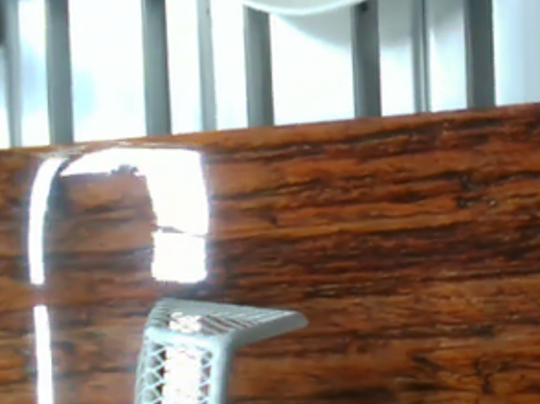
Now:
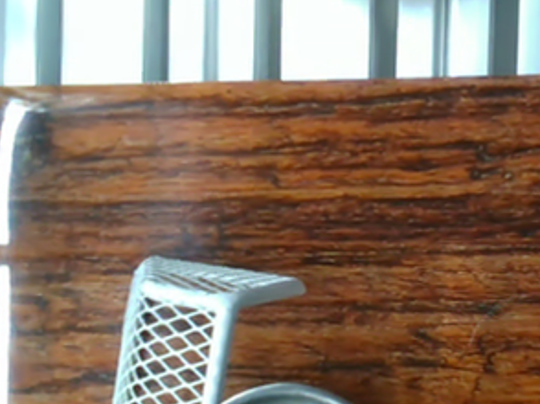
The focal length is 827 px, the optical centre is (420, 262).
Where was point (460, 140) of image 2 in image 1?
[444, 171]
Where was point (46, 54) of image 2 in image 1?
[59, 115]
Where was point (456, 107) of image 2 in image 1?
[439, 140]
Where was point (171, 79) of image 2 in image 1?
[173, 131]
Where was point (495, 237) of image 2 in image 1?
[484, 262]
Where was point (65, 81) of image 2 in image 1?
[77, 139]
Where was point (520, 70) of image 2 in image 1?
[498, 102]
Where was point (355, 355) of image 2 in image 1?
[359, 382]
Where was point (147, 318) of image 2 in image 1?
[154, 360]
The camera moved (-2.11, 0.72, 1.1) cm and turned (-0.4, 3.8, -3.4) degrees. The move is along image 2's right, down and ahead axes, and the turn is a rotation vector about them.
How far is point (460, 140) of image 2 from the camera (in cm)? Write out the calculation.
Same point in image 1: (444, 171)
Lens distortion: small
Without the rotation = (444, 171) rotated by (0.4, -3.8, 3.4) degrees = (395, 165)
Disparity in x = 395 - 460 = -65 px
Pixels from centre = 395 - 420 = -25 px
Depth = (focal length * move right - pixels from centre * move ahead) / disparity = (827 * (-2.11) - (-25) * 1.1) / (-65) = (-1744.97 - (-27.5)) / (-65) = -1717.47 / (-65) = 26.4 cm
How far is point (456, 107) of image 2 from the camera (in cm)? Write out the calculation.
Same point in image 1: (439, 140)
Lens distortion: small
Without the rotation = (439, 140) rotated by (0.4, -3.8, 3.4) degrees = (392, 134)
Disparity in x = 392 - 456 = -64 px
Pixels from centre = 392 - 420 = -28 px
Depth = (focal length * move right - pixels from centre * move ahead) / disparity = (827 * (-2.11) - (-28) * 1.1) / (-64) = (-1744.97 - (-30.8)) / (-64) = -1714.17 / (-64) = 26.8 cm
